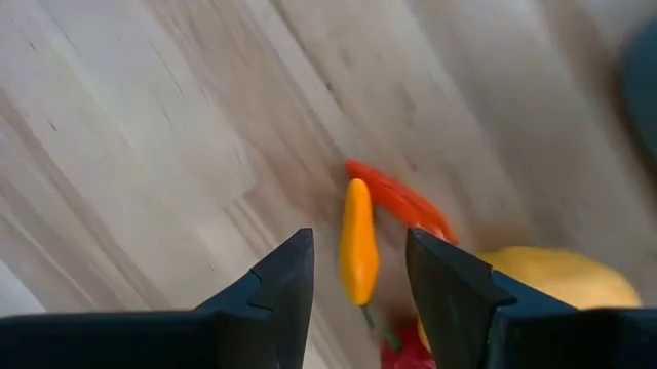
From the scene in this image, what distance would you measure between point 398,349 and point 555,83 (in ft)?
0.433

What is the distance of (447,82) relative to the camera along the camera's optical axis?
138mm

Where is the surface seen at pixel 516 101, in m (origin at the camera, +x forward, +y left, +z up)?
(0.139, -0.076, 0.035)

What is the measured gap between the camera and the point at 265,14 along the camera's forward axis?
5.32 inches

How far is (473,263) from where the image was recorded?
78mm

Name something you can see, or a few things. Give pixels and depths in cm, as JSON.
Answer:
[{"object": "yellow fruit", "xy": [543, 277], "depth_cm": 11.3}, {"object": "red chili", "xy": [401, 203], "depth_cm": 13.8}]

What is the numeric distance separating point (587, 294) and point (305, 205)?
10.8 centimetres

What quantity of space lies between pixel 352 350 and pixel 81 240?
140mm

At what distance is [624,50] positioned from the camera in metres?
0.134

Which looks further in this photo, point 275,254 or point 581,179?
point 581,179

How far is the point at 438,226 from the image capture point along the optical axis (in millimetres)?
139

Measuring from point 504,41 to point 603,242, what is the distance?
0.101 metres

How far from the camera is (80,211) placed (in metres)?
0.153

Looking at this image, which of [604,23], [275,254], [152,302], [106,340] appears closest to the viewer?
[106,340]

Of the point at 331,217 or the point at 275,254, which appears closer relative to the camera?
the point at 275,254

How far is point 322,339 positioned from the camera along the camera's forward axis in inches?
6.36

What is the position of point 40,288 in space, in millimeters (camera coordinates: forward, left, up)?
(160, 144, -51)

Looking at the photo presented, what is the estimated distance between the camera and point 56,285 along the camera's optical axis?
0.524ft
